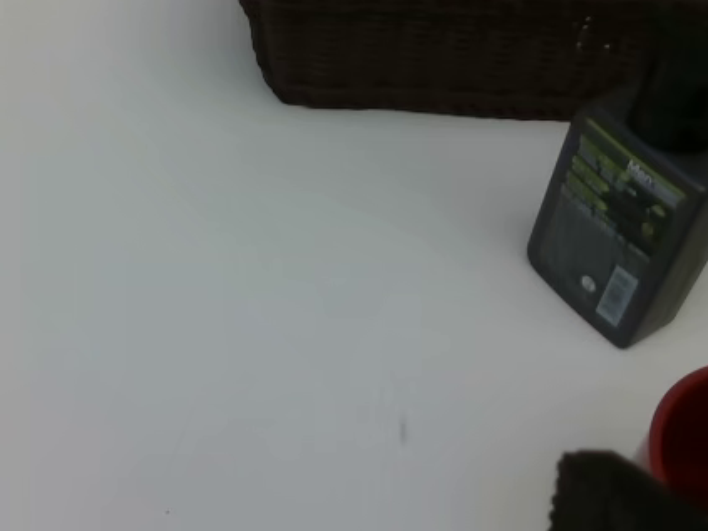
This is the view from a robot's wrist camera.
To get the bottle at (645, 195) more centred, should the arm rotate the camera a bit left? No.
Is 'go right' good advice for getting the gripper to the red round cup at (697, 429), judging by the camera view? Yes.
If y coordinates were measured upward from the bottom edge of the photo, which of the red round cup at (697, 429) or the bottle at (645, 195) would have the larger y? The bottle.
Which side edge of the image, left or right, would the bottle at (645, 195) reach first if pushed sideways along the shortest route out? Right.
